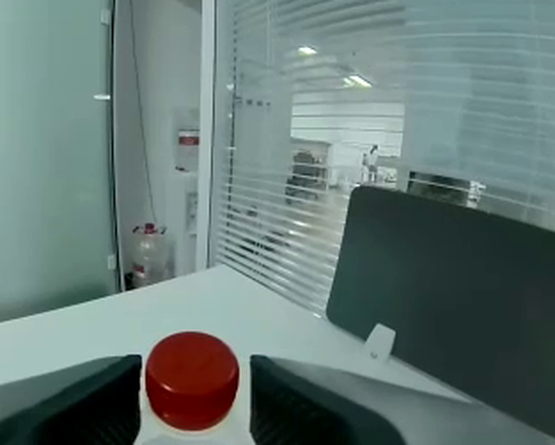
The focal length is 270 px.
Input: Estimate the distance from the camera to the point at 148,139. (in centimeters) Number only.
Output: 160.0
Input: How far are the point at 148,139 and the point at 339,362 from each other in centimeters? Number only.
Output: 172.2
Input: Give me the depth of the point at 78,194. (in centimeters) Number only.
Output: 110.1
